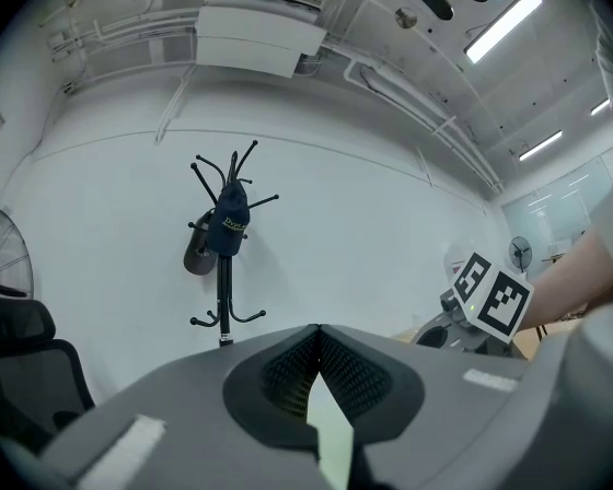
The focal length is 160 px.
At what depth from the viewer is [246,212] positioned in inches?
20.52

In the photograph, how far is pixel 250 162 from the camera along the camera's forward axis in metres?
0.90

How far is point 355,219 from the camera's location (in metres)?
1.01

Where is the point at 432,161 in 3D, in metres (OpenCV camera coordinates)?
(1.797, -1.218, 1.844)

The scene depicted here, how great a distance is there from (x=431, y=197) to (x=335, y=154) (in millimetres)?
1199

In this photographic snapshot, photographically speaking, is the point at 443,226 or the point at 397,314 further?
the point at 443,226

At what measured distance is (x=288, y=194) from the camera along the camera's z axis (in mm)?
914

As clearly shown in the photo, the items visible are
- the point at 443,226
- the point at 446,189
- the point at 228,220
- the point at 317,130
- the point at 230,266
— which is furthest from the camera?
the point at 446,189

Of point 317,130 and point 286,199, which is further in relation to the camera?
point 317,130

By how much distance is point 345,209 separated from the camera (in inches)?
39.94

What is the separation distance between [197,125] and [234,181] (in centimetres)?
79.1

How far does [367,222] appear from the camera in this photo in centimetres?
104.2

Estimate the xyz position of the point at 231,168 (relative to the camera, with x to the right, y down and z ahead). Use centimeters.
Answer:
(-32.2, -32.4, 64.1)

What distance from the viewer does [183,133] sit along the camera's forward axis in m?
0.80

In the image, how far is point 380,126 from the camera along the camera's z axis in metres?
1.60

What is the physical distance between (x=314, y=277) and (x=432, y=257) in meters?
1.11

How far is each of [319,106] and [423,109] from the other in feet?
3.72

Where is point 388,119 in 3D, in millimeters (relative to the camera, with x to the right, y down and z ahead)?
(1088, -1723, 1777)

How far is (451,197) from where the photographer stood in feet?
5.65

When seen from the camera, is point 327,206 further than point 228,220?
Yes

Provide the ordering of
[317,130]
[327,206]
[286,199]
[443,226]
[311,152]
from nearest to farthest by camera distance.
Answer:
[286,199]
[327,206]
[311,152]
[317,130]
[443,226]

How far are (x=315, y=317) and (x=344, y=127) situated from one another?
5.228ft

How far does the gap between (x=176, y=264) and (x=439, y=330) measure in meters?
0.88
